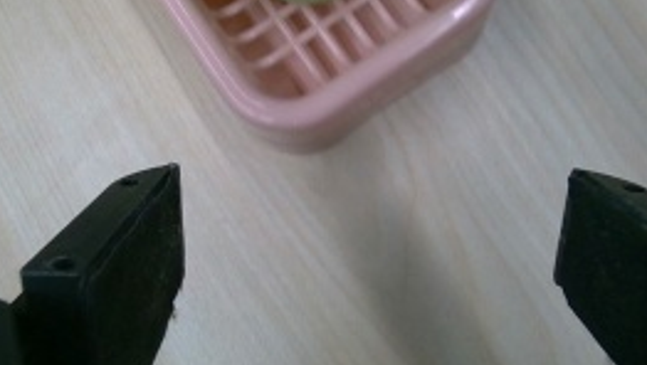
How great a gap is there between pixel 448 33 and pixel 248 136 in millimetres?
69

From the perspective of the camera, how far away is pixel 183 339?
0.168 meters

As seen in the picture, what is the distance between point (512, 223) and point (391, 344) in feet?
0.168

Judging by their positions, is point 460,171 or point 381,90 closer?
point 381,90

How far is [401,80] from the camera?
5.73 inches

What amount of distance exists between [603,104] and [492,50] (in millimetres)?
37

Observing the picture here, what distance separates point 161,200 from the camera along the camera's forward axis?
3.40 inches

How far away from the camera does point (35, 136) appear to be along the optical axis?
0.175 metres

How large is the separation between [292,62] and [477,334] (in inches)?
3.81

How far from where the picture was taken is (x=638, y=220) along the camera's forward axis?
0.250 feet

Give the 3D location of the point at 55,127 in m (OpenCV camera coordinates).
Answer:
(-0.088, -0.018, 0.174)

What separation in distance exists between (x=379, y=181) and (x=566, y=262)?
79 millimetres

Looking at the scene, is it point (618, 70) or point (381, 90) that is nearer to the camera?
point (381, 90)

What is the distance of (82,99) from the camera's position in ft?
0.572

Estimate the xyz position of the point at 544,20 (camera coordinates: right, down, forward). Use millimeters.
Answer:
(69, -51, 166)

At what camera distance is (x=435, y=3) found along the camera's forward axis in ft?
0.483

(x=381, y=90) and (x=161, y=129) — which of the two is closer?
(x=381, y=90)

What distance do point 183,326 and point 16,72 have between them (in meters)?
0.102

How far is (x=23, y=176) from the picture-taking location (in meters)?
0.174

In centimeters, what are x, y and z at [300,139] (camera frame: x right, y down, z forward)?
(-0.6, -1.2, 14.8)

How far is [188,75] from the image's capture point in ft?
0.564
